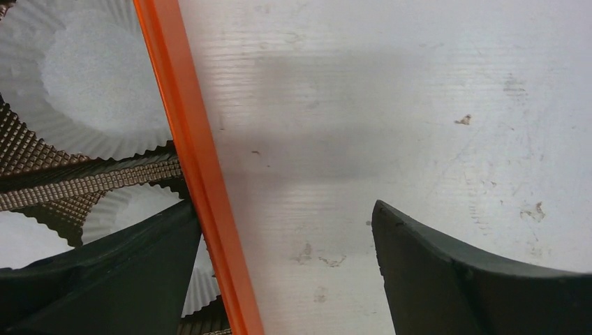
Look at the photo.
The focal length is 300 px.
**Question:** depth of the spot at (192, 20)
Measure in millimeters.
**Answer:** ~173 millimeters.

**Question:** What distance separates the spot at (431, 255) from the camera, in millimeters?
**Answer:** ~82 millimeters.

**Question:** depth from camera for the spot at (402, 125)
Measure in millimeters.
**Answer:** ~199 millimeters.

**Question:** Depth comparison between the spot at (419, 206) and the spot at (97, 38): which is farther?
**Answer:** The spot at (419, 206).

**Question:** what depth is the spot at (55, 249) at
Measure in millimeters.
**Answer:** ~199 millimeters.

